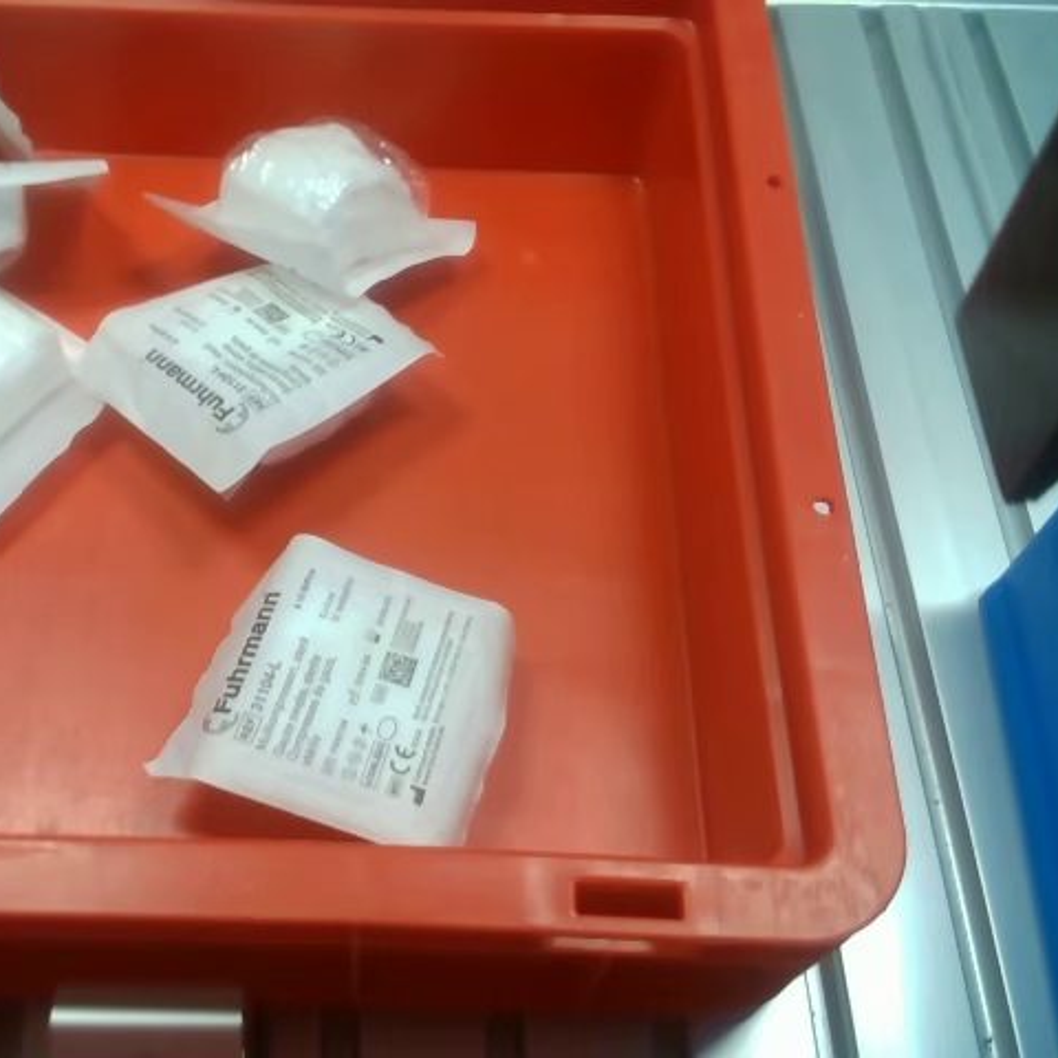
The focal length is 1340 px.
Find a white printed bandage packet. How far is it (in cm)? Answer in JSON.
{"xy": [349, 706], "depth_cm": 32.9}
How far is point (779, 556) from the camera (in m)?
0.310
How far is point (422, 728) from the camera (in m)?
0.328
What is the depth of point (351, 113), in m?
0.445
